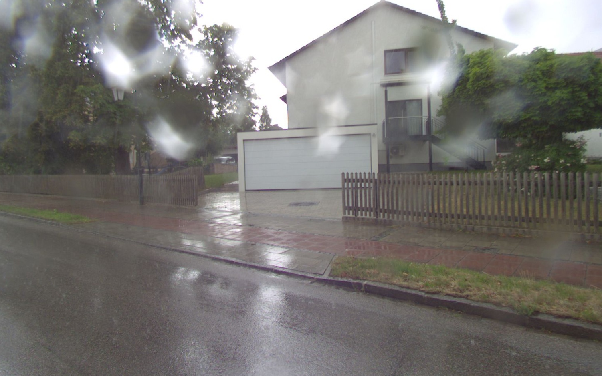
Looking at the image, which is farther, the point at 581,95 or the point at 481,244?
the point at 581,95

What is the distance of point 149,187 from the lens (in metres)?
14.1

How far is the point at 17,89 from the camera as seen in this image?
2037cm

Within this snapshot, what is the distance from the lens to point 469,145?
18159 mm

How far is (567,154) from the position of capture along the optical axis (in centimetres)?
1053

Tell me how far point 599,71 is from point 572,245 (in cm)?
532

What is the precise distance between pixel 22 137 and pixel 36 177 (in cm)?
215

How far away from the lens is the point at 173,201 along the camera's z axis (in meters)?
13.2

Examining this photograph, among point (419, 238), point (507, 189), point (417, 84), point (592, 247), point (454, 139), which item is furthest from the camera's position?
point (417, 84)

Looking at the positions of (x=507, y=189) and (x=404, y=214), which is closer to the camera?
(x=507, y=189)

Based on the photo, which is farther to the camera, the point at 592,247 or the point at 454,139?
the point at 454,139

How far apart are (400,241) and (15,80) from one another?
24305 millimetres

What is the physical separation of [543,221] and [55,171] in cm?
2173

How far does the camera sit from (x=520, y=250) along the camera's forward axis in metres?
7.35

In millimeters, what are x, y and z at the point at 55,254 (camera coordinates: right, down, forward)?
(-13189, 3474, 20617)

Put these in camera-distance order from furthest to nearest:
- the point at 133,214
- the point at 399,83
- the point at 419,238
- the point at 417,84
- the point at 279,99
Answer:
the point at 279,99 → the point at 399,83 → the point at 417,84 → the point at 133,214 → the point at 419,238

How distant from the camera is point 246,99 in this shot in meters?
22.4

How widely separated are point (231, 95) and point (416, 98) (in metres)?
10.0

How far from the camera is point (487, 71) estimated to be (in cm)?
1082

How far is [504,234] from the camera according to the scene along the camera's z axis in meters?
7.61

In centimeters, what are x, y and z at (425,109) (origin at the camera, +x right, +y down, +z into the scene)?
(667, -414, 2223)

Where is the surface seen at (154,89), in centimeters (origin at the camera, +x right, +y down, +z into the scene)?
(-746, -485, 1953)

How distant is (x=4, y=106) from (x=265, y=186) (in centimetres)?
1489
